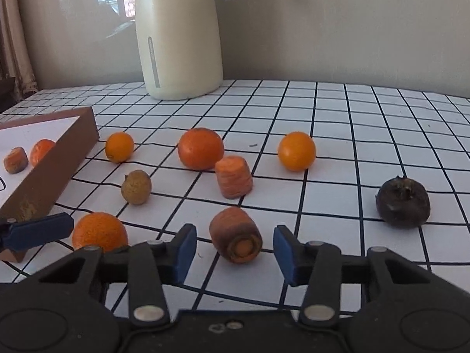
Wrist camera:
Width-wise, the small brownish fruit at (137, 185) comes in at 24 mm.
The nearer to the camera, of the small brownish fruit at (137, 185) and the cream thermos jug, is the small brownish fruit.
